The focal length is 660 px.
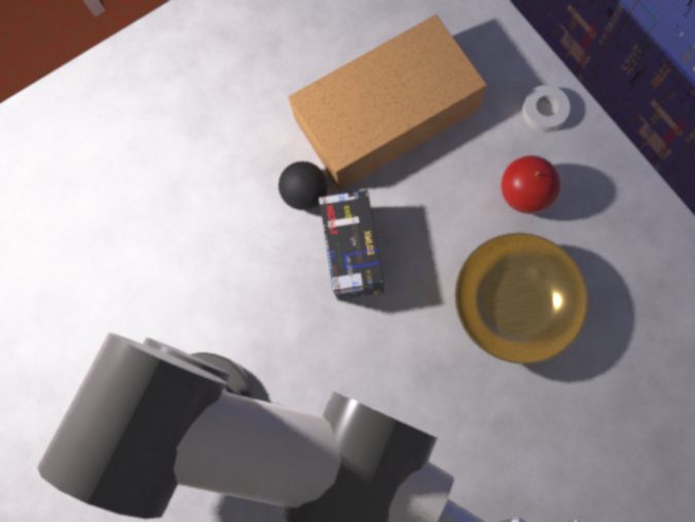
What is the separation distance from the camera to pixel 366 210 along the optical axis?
2.762 feet

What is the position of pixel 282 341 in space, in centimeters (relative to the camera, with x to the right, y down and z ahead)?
(-8.5, 10.6, 88.4)

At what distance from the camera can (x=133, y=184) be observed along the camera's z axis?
94.7 centimetres

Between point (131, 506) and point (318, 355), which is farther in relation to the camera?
point (318, 355)

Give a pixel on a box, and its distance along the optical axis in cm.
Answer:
[388,102], 87.2 cm

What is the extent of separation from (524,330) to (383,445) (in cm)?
40.4

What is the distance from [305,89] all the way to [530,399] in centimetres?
50.1

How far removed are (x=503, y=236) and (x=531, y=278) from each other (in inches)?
3.00

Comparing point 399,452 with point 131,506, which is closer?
point 131,506

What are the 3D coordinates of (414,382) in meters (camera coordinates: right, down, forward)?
(0.087, 0.159, 0.861)

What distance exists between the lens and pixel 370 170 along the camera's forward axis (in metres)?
0.919

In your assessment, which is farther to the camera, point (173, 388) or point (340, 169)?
point (340, 169)

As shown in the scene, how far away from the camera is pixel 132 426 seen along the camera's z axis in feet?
1.545

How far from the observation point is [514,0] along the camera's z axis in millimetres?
1481

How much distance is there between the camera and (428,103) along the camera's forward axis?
2.847 ft

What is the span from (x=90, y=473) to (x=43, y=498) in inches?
18.50

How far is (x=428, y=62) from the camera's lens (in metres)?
0.881

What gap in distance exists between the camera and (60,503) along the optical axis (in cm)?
85.5

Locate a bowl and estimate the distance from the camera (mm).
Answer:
(521, 298), 872 mm

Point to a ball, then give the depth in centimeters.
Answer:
(302, 185), 86.3 centimeters
